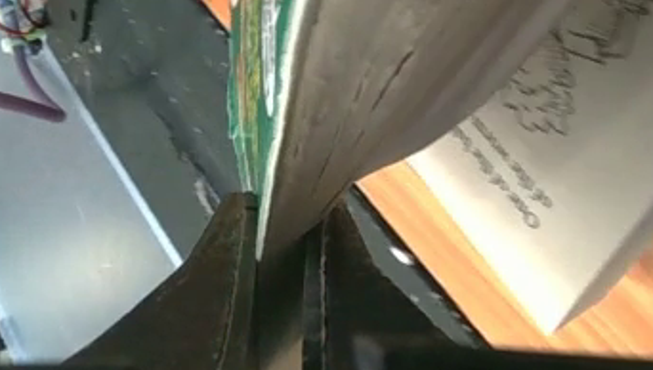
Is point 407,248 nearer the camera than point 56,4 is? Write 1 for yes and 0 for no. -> 1
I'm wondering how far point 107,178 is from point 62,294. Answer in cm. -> Roughly 16.1 centimeters.
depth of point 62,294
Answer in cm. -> Roughly 55.0 centimeters.
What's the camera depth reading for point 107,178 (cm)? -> Roughly 42.4 centimeters.
